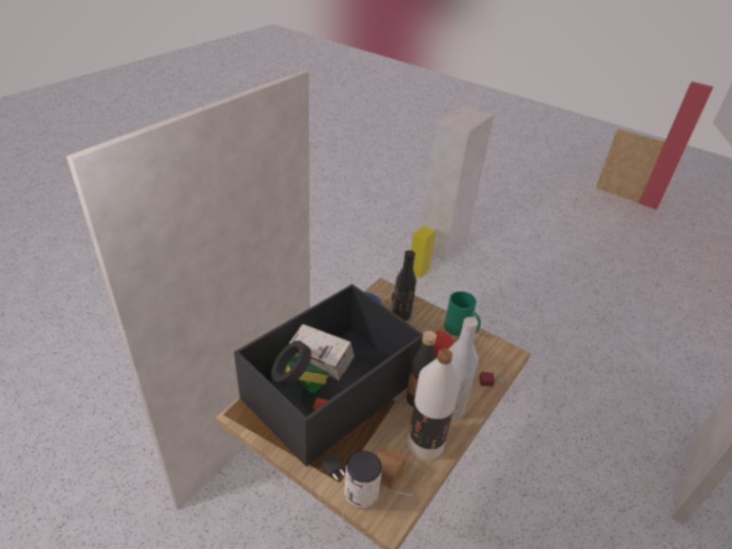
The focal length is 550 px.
### Which is closest to the camera between the spot at (138, 517) and the block seen at (391, 465)?
the block seen at (391, 465)

### How far off is the bottle seen at (433, 406) from the mug seen at (459, 314), in m?
approx. 0.44 m

### What is the true 3D distance from the spot at (138, 517) to the plug seen at (332, 465), in m?
approx. 1.10 m

### Is it the case that the spot at (471, 347) is closer to the camera than the mug seen at (459, 314)?
yes

### Which one is closer to the lens, the bottle seen at (433, 406) or the spot at (315, 296), in this image?
the bottle seen at (433, 406)

### I want the one farther from the camera, the spot at (308, 255) or the plug seen at (332, 465).
the spot at (308, 255)

### From the camera's point of view, which is nearer: the spot at (366, 371) or the spot at (114, 350)?
the spot at (366, 371)

